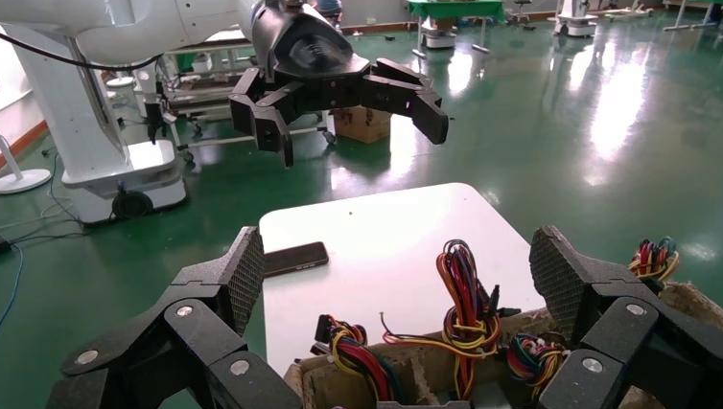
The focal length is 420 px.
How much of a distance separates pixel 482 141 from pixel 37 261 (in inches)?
114.47

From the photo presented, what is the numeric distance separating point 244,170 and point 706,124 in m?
3.705

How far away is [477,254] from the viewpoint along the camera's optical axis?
90.3 cm

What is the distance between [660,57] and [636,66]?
2.028 feet

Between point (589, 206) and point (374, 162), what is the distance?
1.388 metres

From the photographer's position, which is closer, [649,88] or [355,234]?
[355,234]

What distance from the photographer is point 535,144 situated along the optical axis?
3.162 m

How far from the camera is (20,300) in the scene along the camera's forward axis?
1.858m

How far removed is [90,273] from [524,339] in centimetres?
220.3

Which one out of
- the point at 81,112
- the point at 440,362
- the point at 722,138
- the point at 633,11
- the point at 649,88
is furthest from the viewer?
the point at 633,11

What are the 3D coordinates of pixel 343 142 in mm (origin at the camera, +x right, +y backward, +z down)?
(-135, -3245, -479)

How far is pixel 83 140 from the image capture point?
2.035 m

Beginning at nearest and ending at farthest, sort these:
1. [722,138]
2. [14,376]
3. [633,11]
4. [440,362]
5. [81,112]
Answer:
[440,362] < [14,376] < [81,112] < [722,138] < [633,11]

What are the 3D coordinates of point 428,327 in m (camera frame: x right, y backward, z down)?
(0.119, -0.735, 0.218)

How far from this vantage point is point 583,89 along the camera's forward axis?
13.908ft

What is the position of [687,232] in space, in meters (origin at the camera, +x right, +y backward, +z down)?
(1.742, -2.186, 0.149)

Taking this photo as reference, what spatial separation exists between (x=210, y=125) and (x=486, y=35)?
4.763 metres

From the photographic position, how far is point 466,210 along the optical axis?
3.471ft

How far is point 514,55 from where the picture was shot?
215.75 inches

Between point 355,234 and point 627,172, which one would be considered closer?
point 355,234

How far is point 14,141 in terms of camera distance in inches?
131.67

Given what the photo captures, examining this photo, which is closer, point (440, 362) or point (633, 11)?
point (440, 362)

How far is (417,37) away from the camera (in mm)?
6611
